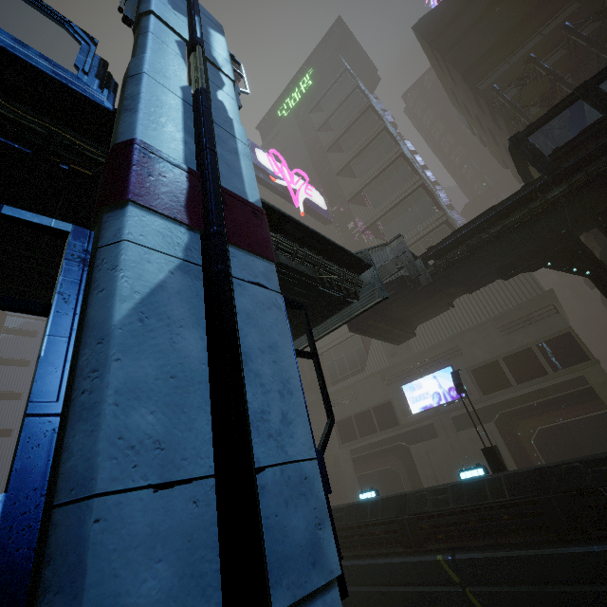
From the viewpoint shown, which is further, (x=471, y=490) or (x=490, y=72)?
(x=490, y=72)

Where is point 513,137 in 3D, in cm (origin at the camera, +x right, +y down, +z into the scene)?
(1003, -790, 1449)

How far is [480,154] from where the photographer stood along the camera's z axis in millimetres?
74875

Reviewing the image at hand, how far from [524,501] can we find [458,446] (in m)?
16.0

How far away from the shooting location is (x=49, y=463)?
74.5 inches

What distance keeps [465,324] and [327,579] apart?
29225mm

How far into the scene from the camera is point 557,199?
13.0 meters

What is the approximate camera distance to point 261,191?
68.6m

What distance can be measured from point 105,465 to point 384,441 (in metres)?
32.8

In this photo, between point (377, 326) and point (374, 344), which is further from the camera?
point (374, 344)

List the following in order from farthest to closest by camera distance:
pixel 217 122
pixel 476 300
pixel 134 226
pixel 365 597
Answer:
pixel 476 300, pixel 365 597, pixel 217 122, pixel 134 226

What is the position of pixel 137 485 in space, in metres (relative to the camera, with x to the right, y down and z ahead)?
(-1.04, 1.13, 1.89)

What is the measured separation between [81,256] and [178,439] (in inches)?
72.5

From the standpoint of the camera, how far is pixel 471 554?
11.5 m

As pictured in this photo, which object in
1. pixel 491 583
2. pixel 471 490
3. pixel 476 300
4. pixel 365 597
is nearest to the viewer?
pixel 491 583

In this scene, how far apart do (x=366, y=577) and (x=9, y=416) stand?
207 feet

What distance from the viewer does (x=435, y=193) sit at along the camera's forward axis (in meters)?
41.3

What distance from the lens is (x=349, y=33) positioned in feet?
175

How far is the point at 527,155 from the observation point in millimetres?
13875

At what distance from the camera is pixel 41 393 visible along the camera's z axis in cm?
204

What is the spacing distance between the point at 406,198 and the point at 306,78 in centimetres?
3897

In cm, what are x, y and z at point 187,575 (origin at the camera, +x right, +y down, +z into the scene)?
(-70, 165, 184)
